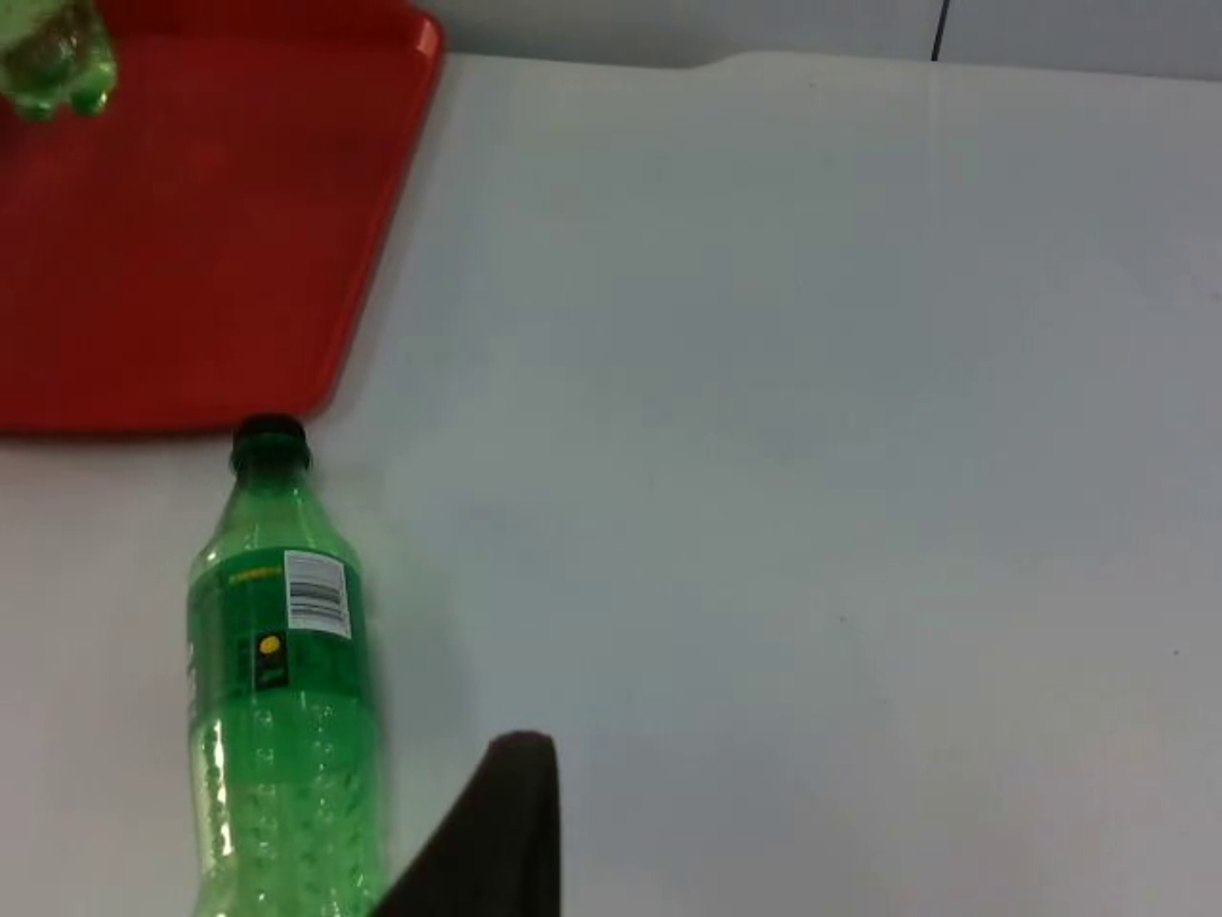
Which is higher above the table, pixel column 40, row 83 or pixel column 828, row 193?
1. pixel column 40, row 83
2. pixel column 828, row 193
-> 1
